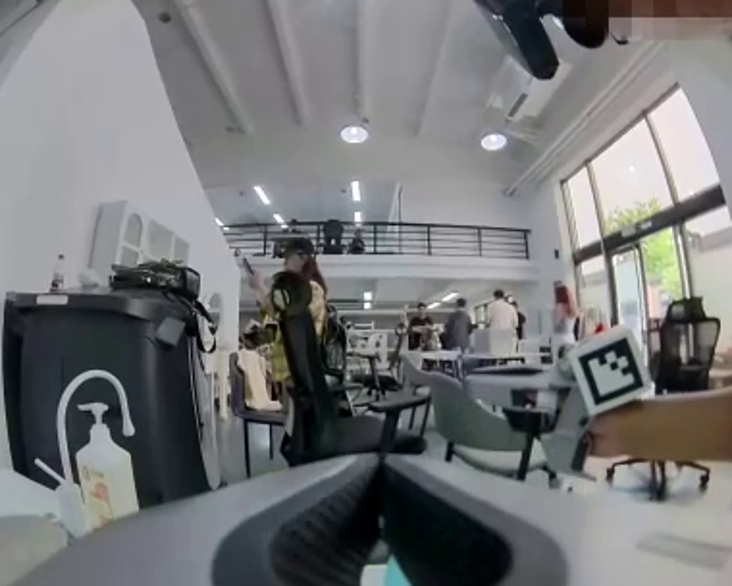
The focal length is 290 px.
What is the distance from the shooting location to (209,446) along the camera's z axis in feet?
3.40

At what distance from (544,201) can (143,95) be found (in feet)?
24.93

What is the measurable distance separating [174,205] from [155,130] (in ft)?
2.57

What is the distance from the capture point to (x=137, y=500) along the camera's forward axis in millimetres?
614

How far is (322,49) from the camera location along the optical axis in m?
4.82

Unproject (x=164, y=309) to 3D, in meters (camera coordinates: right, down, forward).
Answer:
(-0.658, 0.047, 0.838)

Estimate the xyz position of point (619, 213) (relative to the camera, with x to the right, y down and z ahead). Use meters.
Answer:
(4.707, -1.563, 4.295)

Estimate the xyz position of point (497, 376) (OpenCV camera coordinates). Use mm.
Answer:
(152, 96, 307)

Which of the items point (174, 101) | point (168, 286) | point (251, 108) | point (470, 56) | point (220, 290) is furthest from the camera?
point (251, 108)

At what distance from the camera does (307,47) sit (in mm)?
4775

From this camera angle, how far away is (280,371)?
1.52 m

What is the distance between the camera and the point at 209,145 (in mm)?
6876

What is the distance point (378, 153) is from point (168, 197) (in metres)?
5.60

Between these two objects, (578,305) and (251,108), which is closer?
(578,305)

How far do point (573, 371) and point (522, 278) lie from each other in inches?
289.55

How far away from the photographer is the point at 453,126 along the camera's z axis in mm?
6497

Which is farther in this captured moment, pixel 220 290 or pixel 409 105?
pixel 409 105

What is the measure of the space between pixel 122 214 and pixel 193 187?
59.72 inches

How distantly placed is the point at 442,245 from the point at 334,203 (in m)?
3.06

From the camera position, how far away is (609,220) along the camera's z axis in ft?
14.96

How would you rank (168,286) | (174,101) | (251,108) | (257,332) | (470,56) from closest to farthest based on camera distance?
(168,286)
(257,332)
(470,56)
(174,101)
(251,108)

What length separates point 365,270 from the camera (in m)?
6.75
